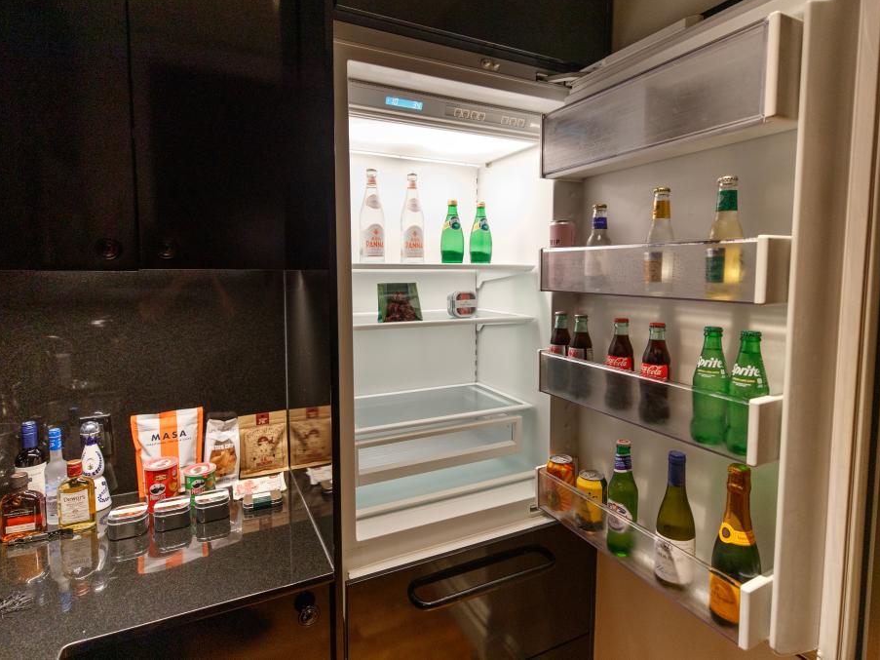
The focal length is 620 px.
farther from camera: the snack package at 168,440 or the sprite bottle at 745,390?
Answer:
the snack package
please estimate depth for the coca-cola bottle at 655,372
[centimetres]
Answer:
108.9 cm
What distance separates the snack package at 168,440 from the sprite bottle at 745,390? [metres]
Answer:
1.187 m
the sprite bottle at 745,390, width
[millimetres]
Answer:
60 mm
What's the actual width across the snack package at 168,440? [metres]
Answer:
0.166 m
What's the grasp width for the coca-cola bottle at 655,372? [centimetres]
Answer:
5.3 cm
